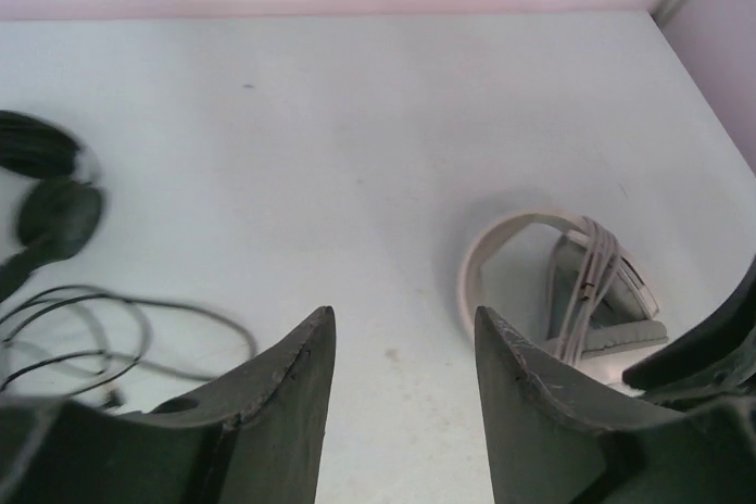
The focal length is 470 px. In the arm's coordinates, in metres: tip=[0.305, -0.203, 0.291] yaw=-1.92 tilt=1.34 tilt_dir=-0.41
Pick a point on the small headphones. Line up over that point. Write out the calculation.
Small headphones: pixel (19, 141)
Where the gripper would land: (329, 422)
Offset right in the image ≈ -0.263 m
Offset up in the image ≈ 0.195 m
Image right, in the arm's axes = (cos(yaw), sin(yaw)) = (cos(-1.92), sin(-1.92)) = (-0.342, -0.940)
Image up, in the arm's axes = (-sin(yaw), cos(yaw)) = (0.940, -0.342)
Move = offset right · image right + offset up · image up = -0.263 · (-0.342, -0.940) + 0.195 · (0.940, -0.342) = (0.273, 0.181) m
Goal = tip + move = (0.305, -0.203) + (0.273, 0.181) = (0.578, -0.022) m
Length of the move = √(0.273² + 0.181²) = 0.328 m
Already lined up (within 0.02 m)? 0.328 ≥ 0.02, so no
